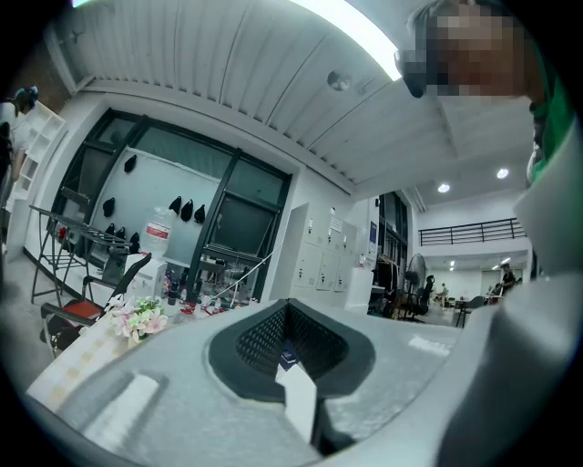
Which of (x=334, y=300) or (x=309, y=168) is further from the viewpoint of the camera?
(x=309, y=168)

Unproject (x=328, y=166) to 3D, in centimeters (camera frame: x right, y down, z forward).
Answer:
(69.1, -113.7, 223.2)

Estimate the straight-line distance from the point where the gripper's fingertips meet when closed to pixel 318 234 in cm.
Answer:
143.0

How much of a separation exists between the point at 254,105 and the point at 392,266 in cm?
402.0

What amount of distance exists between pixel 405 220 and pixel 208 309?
750.5 centimetres

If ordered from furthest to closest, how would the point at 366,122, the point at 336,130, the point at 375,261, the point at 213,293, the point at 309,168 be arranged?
the point at 375,261 → the point at 309,168 → the point at 213,293 → the point at 336,130 → the point at 366,122

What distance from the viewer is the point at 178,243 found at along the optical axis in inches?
58.30

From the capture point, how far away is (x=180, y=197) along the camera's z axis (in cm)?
151.6

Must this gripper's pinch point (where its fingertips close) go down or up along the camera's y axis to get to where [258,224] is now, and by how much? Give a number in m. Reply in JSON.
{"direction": "up", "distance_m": 0.155}

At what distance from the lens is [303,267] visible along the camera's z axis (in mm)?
1376

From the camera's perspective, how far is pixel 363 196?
2.423 metres

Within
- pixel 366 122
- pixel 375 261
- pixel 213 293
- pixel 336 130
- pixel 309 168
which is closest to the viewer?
pixel 366 122

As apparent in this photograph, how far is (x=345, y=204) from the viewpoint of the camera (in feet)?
8.211

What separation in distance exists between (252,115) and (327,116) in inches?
40.34

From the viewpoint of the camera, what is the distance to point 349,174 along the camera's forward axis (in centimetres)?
234.9

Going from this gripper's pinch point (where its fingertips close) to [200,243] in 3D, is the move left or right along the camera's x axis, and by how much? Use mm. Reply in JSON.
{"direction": "left", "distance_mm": 1081}

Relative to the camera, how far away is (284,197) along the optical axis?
7.256ft

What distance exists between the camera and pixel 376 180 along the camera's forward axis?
2.157 m

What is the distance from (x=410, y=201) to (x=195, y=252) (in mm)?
7842

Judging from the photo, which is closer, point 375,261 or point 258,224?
point 258,224

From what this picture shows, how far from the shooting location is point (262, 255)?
6.848ft

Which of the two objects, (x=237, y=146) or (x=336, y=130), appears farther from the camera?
(x=237, y=146)

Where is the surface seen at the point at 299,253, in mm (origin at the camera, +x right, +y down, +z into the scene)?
(104, 218, 1367)

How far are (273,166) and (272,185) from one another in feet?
1.055

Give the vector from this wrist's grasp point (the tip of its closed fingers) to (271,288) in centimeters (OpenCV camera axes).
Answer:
(-21.6, 64.9, 150.1)

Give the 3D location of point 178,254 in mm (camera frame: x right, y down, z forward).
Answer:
(-1407, 299, 1466)

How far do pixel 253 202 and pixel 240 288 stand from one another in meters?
1.379
